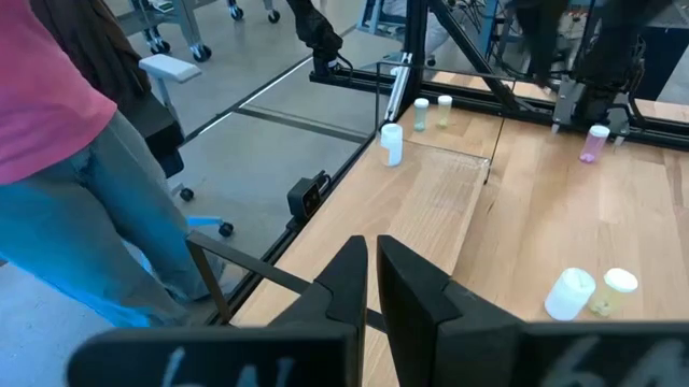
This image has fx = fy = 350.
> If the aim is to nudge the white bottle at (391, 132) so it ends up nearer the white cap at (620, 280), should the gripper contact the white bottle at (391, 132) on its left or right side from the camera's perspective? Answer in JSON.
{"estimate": "left"}
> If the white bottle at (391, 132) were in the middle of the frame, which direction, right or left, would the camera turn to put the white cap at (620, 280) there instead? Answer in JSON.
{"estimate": "right"}
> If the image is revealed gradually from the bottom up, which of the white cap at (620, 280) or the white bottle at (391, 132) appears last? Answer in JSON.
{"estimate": "the white bottle"}
